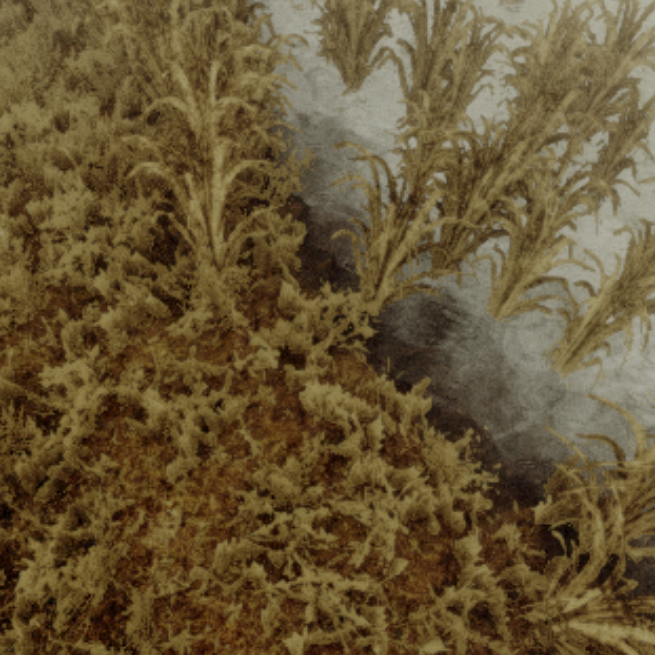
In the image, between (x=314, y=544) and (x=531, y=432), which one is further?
(x=531, y=432)

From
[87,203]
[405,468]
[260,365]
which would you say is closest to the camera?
[405,468]

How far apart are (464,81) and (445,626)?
4.62 m

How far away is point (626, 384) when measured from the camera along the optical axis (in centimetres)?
557

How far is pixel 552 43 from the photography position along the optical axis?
609 cm

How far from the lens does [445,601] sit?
4446mm

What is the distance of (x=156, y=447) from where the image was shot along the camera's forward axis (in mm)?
5036

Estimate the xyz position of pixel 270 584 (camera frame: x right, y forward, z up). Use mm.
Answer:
(-352, 4332, -1541)

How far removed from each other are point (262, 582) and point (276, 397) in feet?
4.30

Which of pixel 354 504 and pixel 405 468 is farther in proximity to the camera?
pixel 405 468

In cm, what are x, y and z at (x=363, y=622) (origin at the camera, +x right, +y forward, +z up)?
(20, 408, -165)

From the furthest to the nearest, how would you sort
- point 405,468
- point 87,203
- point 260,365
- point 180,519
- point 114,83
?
1. point 114,83
2. point 87,203
3. point 260,365
4. point 405,468
5. point 180,519

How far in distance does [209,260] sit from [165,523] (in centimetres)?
186

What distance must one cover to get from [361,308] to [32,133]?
356cm

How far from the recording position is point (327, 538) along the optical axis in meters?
4.39

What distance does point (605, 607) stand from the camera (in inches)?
139

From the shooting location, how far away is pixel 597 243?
20.8 feet

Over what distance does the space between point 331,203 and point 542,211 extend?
6.22ft

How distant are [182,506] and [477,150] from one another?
3.18 m

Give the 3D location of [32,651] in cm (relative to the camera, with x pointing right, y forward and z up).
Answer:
(-183, 441, -198)

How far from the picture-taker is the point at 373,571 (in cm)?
469

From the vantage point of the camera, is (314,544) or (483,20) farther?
(483,20)

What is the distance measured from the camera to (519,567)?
14.6ft
